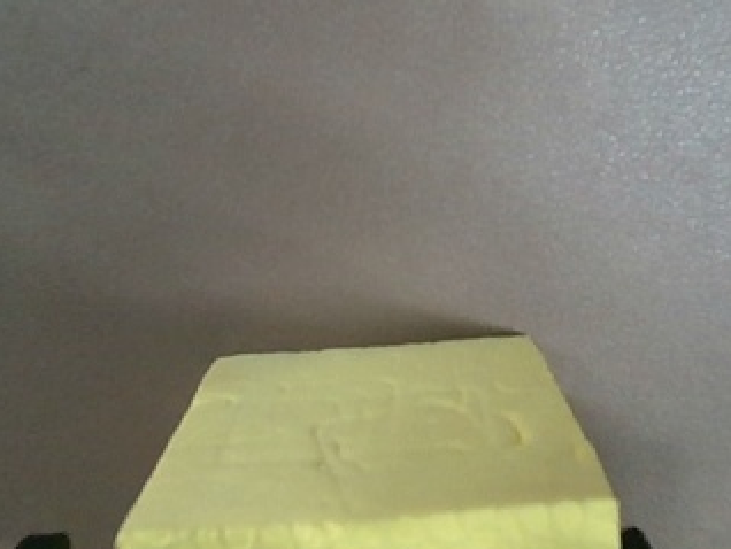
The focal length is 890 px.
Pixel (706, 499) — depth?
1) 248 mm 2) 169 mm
2)

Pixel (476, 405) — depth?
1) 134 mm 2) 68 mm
1)

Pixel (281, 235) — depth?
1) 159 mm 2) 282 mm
1)

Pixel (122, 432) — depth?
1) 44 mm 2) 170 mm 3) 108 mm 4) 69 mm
2)

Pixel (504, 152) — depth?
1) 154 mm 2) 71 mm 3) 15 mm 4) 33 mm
1)

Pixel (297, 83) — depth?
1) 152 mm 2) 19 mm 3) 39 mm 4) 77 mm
1)

